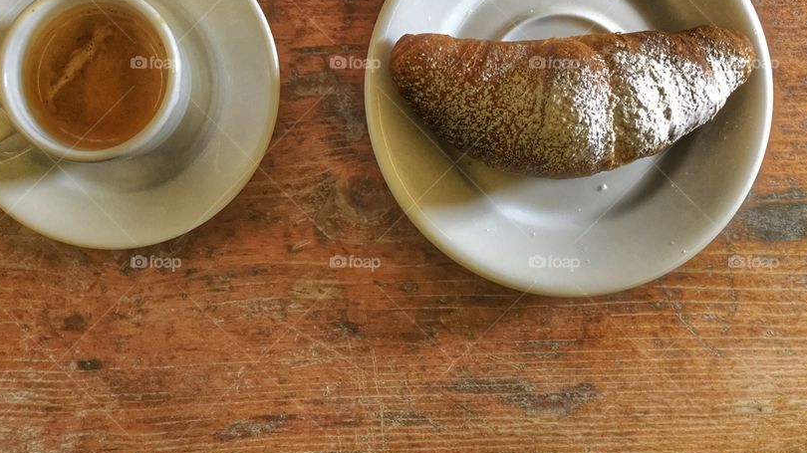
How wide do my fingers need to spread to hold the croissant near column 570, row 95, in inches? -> Somewhere near 1.9 inches.
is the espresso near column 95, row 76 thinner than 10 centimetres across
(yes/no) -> Yes.
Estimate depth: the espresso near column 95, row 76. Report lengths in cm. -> Roughly 33.8 centimetres from the viewpoint.
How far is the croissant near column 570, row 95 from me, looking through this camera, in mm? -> Maybe 341 millimetres.
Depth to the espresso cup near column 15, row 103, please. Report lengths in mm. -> It's about 318 millimetres away.
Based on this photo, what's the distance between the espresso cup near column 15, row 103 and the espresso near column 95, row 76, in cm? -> That's roughly 3.1 centimetres.
